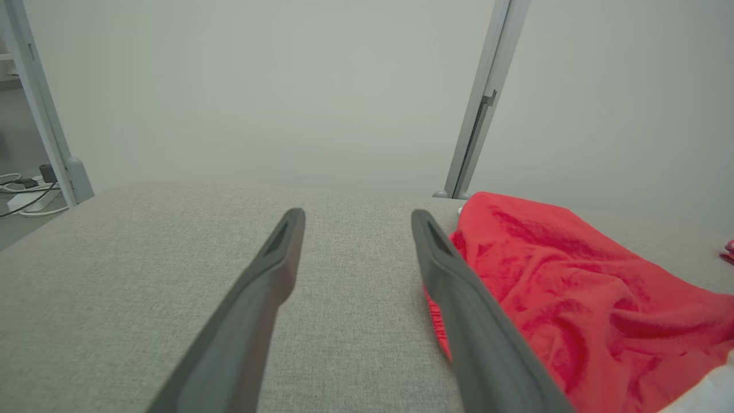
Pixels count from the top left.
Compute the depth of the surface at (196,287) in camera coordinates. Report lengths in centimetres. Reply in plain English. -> The camera is separated from the surface at (196,287) by 23.6 centimetres.
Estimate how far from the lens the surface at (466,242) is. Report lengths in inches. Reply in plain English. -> The surface at (466,242) lies at roughly 10.7 inches from the camera.
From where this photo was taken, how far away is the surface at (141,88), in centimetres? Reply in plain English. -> Along the camera's viewing axis, the surface at (141,88) is 63.9 centimetres out.
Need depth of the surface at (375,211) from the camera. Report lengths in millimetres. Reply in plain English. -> The surface at (375,211) lies at roughly 380 millimetres from the camera.
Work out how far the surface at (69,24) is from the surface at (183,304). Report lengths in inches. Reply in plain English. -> The vector from the surface at (69,24) to the surface at (183,304) has a length of 30.4 inches.
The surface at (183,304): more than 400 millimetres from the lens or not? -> No.
